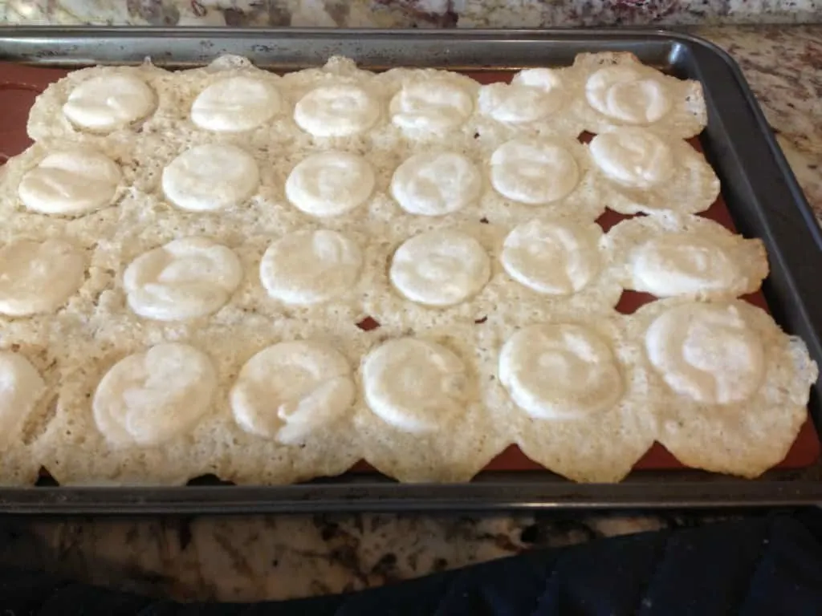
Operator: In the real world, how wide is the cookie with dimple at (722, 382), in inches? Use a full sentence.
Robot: From the image, the width of the cookie with dimple at (722, 382) is estimated at 2.7 in.
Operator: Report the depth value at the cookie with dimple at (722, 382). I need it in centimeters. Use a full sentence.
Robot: The cookie with dimple at (722, 382) lies at roughly 37.1 cm from the camera.
